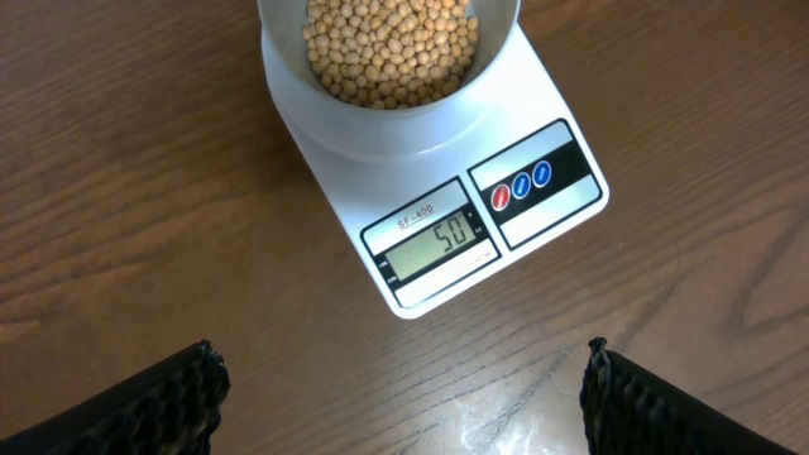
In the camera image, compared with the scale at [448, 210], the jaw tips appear lower.
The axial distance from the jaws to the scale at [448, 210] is 152 millimeters.
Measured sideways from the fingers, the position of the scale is 24 millimeters right.
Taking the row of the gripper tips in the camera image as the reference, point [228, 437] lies below it.
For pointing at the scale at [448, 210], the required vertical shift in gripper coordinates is down.
